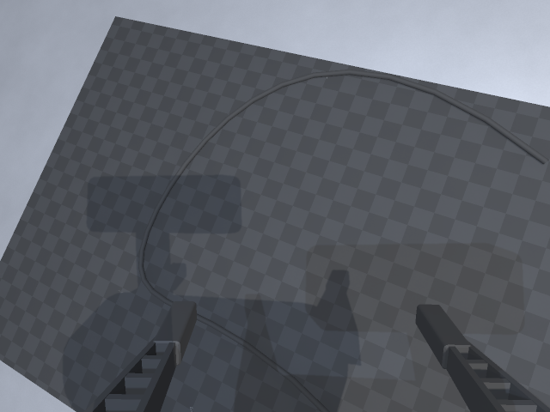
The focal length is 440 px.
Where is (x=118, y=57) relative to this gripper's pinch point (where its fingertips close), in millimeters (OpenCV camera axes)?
(-136, -155, 202)

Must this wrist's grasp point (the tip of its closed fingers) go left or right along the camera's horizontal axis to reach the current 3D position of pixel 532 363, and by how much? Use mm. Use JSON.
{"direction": "right", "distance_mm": 118}

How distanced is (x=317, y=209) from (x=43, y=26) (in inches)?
12.08

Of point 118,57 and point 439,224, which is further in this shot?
point 118,57

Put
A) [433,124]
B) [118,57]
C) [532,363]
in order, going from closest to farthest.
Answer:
1. [532,363]
2. [433,124]
3. [118,57]

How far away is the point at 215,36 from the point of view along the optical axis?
329mm

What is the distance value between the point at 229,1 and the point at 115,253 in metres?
0.21

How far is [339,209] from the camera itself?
0.27m

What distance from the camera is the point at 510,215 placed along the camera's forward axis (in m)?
0.24

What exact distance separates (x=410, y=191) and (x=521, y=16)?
0.13 meters

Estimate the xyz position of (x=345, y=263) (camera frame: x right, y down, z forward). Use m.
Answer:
(0.041, 0.034, 0.259)

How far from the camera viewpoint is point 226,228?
287mm

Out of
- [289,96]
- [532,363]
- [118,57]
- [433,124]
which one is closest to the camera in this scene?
[532,363]

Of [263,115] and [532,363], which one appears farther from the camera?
[263,115]

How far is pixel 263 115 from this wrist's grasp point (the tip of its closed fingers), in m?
0.18

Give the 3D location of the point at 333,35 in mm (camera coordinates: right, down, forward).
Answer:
(40, -116, 299)

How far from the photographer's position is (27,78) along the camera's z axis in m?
0.38

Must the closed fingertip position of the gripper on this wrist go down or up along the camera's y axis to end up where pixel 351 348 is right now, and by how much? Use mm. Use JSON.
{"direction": "down", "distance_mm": 44}

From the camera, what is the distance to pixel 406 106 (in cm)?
26.9

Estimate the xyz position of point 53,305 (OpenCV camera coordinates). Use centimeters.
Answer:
(-15.9, 7.2, 31.5)

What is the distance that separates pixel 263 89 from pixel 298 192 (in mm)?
80

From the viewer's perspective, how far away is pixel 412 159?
26.1cm

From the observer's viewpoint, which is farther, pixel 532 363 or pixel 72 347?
pixel 72 347

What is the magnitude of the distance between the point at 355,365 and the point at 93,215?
0.692 feet

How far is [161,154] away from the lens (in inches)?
12.46

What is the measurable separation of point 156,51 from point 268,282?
0.20 metres

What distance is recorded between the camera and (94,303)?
0.30 meters
